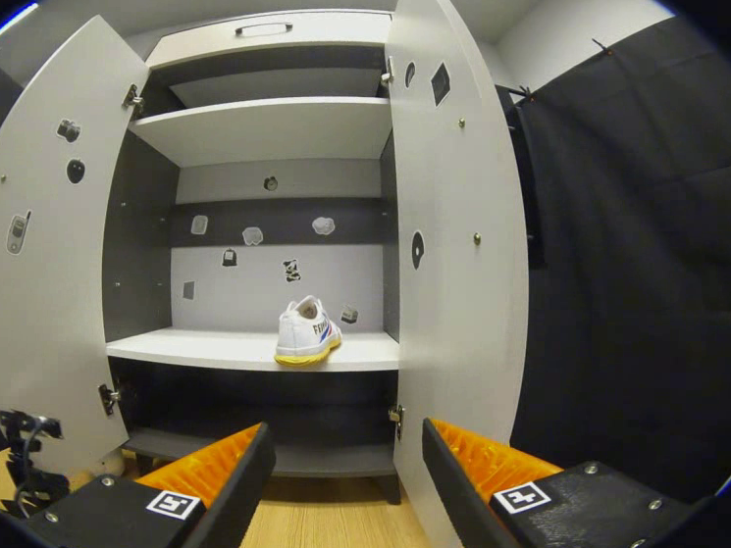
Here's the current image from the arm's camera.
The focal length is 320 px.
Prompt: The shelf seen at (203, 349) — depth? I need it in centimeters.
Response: about 44.5 cm

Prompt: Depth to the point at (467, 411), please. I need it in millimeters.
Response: about 199 mm

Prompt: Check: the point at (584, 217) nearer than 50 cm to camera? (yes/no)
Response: no

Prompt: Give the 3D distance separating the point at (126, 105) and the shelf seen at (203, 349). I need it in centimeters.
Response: about 52.2 cm

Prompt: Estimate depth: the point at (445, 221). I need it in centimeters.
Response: about 25.6 cm

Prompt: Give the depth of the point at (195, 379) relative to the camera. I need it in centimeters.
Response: about 62.7 cm

